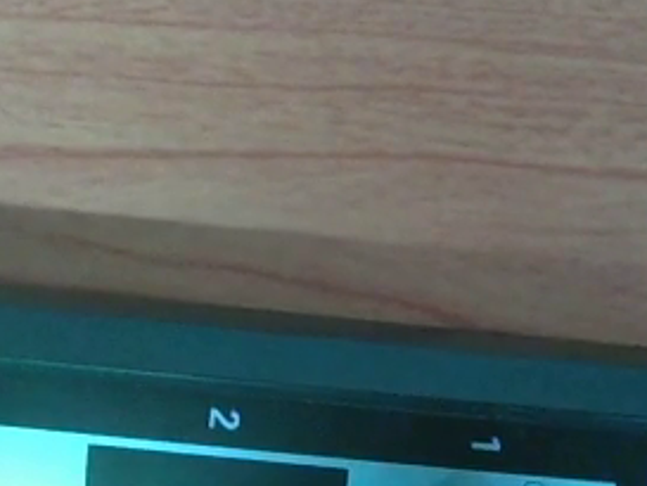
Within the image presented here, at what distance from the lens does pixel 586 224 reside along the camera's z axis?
123 mm

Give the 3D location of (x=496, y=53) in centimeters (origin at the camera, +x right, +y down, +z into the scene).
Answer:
(2.3, -2.5, 12.2)

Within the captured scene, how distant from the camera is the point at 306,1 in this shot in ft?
0.407

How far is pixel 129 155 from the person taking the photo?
129 mm

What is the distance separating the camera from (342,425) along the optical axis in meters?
0.113

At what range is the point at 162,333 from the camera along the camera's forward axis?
11.5cm

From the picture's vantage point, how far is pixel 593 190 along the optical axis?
122mm

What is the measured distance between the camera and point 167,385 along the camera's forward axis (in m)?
0.114

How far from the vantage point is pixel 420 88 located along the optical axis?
4.87 inches

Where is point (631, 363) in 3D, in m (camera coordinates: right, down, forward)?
(0.038, 0.015, 0.111)

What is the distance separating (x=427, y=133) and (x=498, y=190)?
12 millimetres

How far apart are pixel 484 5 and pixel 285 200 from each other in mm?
37

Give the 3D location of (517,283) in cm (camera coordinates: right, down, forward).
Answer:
(2.7, 0.6, 12.5)

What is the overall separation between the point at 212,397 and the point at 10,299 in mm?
28

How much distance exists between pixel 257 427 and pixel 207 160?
1.45 inches

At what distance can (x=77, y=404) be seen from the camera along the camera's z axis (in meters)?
0.116

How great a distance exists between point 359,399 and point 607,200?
43 mm

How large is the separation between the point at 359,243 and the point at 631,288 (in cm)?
3.8
